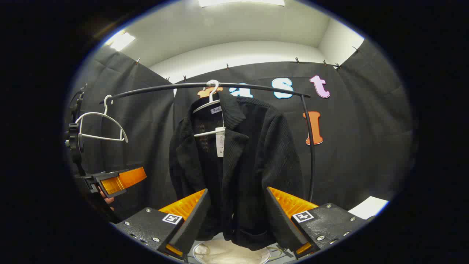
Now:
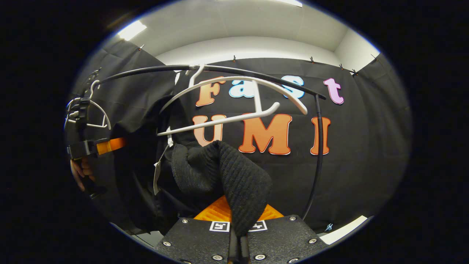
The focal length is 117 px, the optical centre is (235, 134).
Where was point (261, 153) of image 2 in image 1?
hidden
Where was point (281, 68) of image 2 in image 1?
[271, 71]
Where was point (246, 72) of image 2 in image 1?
[245, 85]
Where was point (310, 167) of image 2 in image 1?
[308, 156]
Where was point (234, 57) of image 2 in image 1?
[227, 65]
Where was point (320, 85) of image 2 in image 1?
[307, 83]
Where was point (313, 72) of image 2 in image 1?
[299, 72]
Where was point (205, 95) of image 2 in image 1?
hidden
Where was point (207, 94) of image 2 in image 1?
hidden
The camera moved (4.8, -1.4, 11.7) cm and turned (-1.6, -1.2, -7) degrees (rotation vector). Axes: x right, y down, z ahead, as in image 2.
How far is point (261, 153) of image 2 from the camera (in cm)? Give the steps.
In image 1: hidden, so can't triangulate
Depth by eye ~ 75.1 cm
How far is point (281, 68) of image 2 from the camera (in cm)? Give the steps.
In image 1: (271, 71)
Lens distortion: too large to triangulate
Depth by eye ~ 81.8 cm
